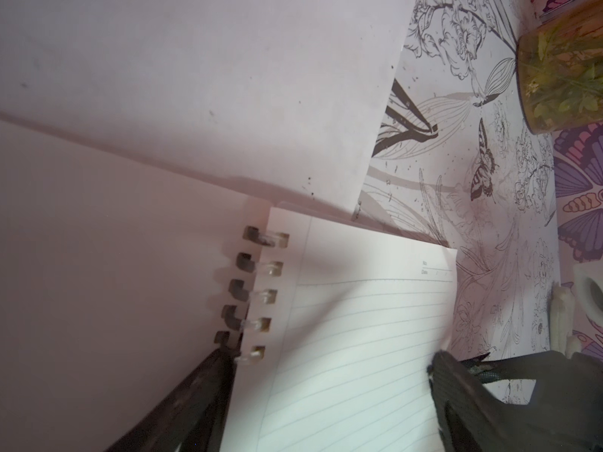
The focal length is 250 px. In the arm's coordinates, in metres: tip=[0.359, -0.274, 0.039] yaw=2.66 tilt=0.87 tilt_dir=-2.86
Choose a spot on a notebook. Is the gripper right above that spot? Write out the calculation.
Notebook: at (119, 243)
Spot straight below the gripper: (301, 347)
Offset right in the image ≈ -0.064 m
Offset up in the image ≈ 0.042 m
Image right, in the arm's axes = (cos(yaw), sin(yaw)) = (cos(2.66), sin(2.66)) = (-0.886, 0.463)
Image up, in the arm's axes = (-sin(yaw), cos(yaw)) = (-0.463, -0.886)
Move = offset right × image right + offset up × image up = -0.064 × (-0.886, 0.463) + 0.042 × (-0.463, -0.886) = (0.037, -0.067) m
Target = tip + move = (0.359, -0.274) + (0.037, -0.067) = (0.396, -0.341) m
Distance to move = √(0.037² + (-0.067)²) = 0.077 m
Lined up (within 0.02 m)? 0.077 ≥ 0.02, so no
